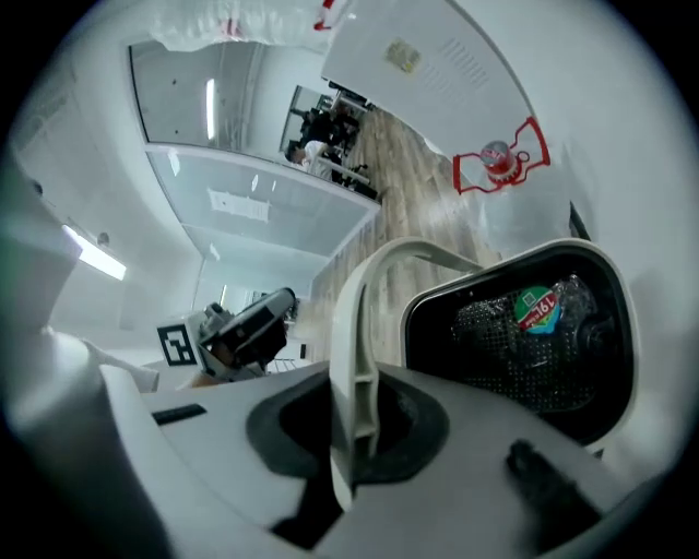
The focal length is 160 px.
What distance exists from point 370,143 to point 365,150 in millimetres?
177

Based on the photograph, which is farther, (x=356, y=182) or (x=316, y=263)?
(x=316, y=263)

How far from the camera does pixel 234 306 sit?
5.39 m

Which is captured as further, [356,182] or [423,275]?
[356,182]

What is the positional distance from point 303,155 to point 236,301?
577.7 centimetres

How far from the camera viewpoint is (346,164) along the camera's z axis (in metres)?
3.13

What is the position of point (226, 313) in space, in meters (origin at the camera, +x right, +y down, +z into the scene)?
(-0.198, 0.053, 0.217)

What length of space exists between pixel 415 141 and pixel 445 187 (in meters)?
0.76

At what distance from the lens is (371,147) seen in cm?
209.4

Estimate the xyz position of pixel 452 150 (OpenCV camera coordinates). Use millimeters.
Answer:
(271, -357, 343)

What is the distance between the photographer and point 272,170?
1.15 meters

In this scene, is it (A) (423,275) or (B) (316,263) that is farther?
(B) (316,263)

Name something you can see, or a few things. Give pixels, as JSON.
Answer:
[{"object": "red-and-green label", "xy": [536, 310]}]

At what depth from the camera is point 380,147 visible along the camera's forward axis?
72.05 inches

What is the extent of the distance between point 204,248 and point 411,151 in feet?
11.09

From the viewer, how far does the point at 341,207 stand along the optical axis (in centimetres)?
160.0

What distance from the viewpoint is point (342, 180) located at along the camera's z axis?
219.7 cm

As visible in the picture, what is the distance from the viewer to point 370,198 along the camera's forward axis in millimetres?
1654
